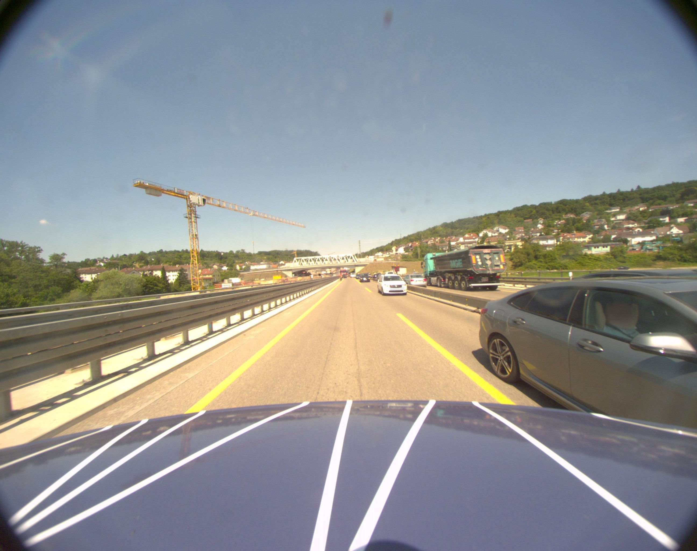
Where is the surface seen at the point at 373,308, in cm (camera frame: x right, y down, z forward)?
(116, 146, 1179)

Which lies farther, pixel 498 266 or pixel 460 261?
pixel 460 261

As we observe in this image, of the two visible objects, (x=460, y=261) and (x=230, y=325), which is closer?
(x=230, y=325)

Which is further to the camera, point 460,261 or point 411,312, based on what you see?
point 460,261

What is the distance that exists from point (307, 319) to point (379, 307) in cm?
410

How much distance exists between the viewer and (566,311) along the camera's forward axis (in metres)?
3.60

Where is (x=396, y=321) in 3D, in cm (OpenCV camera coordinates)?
(161, 150, 849)

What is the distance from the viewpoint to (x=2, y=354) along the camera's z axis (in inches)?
99.8

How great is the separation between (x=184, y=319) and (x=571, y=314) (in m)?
7.07

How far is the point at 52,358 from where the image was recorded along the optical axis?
9.76 ft

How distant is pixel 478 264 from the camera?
17.1 metres

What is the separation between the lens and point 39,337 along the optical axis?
301cm

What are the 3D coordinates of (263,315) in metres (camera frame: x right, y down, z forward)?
(-3.69, 1.60, 10.42)

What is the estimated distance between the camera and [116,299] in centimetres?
7230

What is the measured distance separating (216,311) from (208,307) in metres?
0.40

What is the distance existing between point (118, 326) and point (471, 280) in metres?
18.5

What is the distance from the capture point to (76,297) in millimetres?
73467

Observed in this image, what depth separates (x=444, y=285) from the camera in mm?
22791

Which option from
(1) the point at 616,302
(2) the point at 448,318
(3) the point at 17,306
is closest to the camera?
(1) the point at 616,302

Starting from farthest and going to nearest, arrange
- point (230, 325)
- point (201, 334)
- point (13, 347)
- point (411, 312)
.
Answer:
point (411, 312), point (230, 325), point (201, 334), point (13, 347)

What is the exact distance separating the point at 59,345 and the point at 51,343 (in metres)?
0.18

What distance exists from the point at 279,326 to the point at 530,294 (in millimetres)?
7235

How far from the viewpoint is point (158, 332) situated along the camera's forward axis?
462 cm
